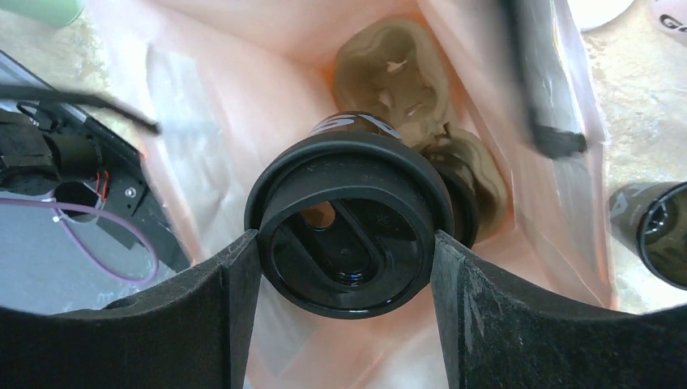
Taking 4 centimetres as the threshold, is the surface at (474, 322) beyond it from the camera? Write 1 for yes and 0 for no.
1
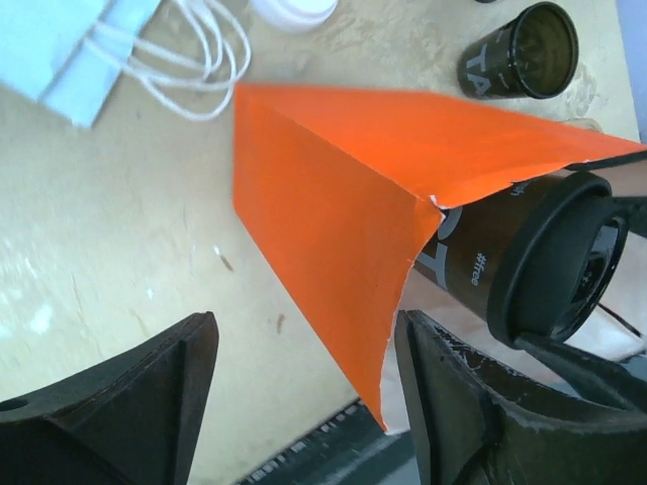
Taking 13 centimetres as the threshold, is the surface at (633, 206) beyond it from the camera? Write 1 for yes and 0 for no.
1
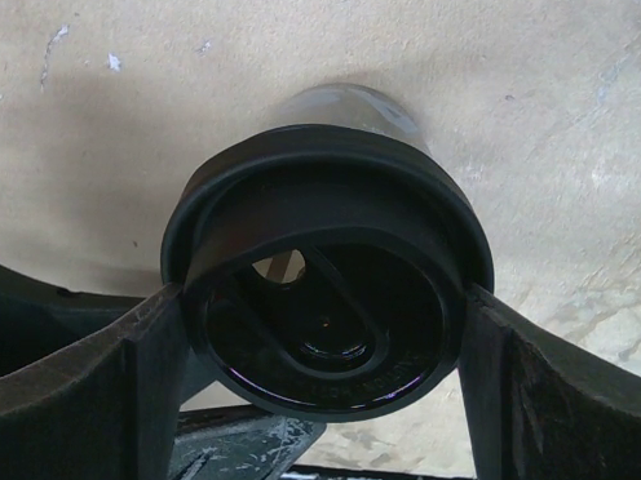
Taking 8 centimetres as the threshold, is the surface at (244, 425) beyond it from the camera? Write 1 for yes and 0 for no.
1
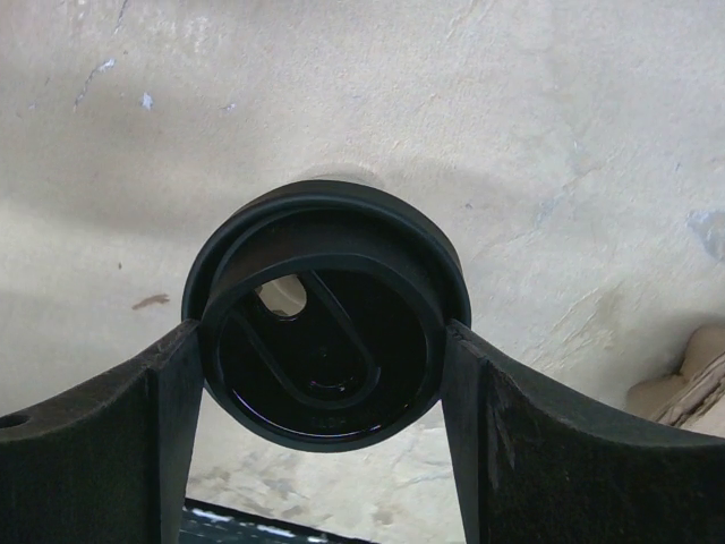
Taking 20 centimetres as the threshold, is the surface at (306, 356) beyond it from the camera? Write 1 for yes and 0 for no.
0
